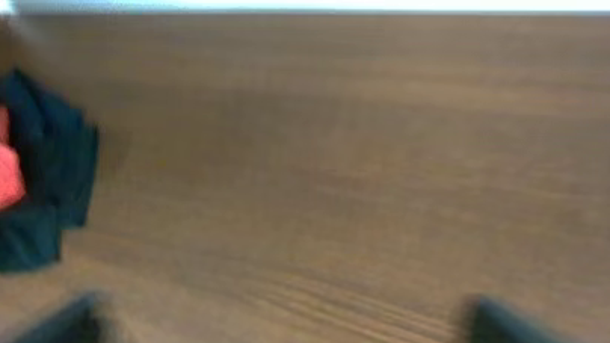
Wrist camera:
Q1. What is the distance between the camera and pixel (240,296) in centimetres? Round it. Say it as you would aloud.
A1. fifty-four centimetres

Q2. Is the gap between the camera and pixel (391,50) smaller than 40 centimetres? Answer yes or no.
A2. no

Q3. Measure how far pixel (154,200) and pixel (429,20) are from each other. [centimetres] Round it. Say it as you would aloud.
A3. forty-three centimetres

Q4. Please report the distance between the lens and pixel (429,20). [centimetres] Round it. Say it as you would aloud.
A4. sixty-three centimetres

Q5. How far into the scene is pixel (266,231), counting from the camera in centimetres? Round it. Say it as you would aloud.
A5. fifty-seven centimetres

